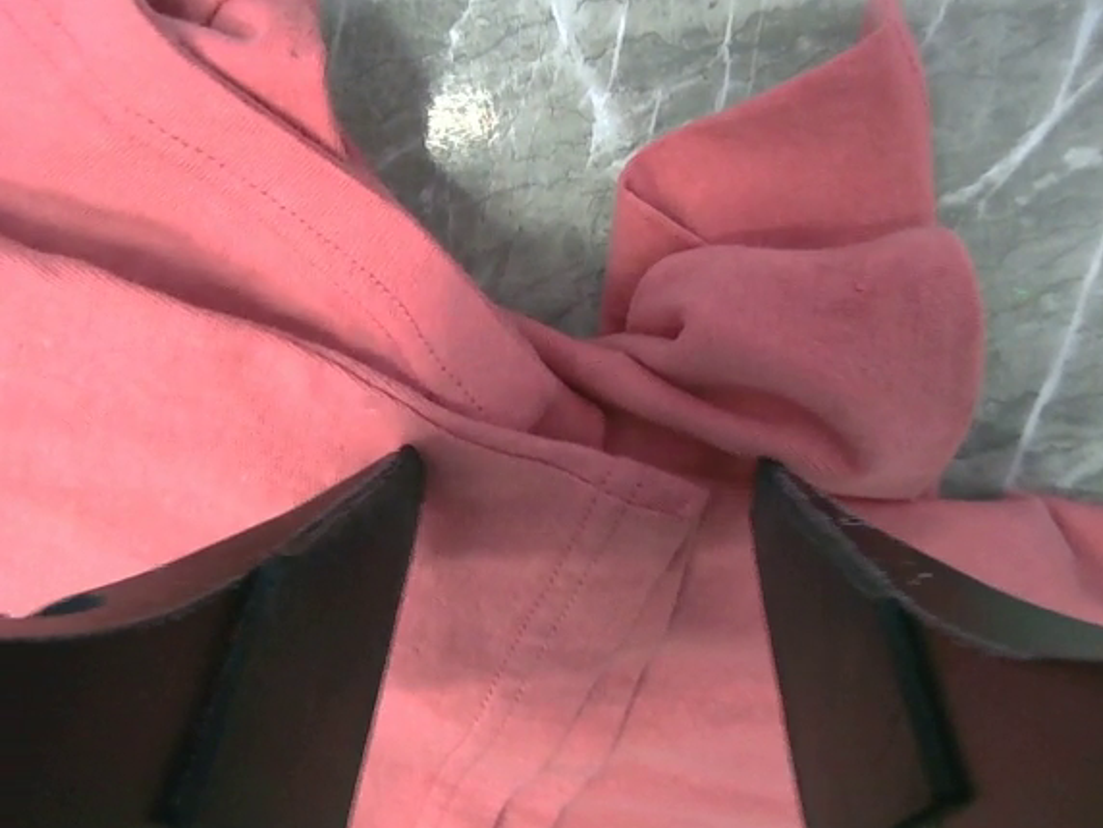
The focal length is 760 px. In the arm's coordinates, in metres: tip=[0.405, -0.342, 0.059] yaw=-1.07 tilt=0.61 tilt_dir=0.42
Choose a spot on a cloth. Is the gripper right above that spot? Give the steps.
Cloth: at (234, 325)
Going straight down, the gripper lands at: (584, 472)
Gap right in the image ≈ -0.065 m
Gap up in the image ≈ 0.030 m
Image right, in the arm's axes = (cos(yaw), sin(yaw)) = (cos(-1.07), sin(-1.07)) = (0.480, -0.877)
Image up, in the arm's axes = (-sin(yaw), cos(yaw)) = (0.877, 0.480)
Move = gap right × image right + gap up × image up = -0.065 × (0.480, -0.877) + 0.030 × (0.877, 0.480) = (-0.005, 0.071) m
New position = tip + move = (0.405, -0.342) + (-0.005, 0.071) = (0.400, -0.271) m
Distance to move = √((-0.005)² + 0.071²) = 0.071 m
Lined up (within 0.02 m)? 0.071 ≥ 0.02, so no
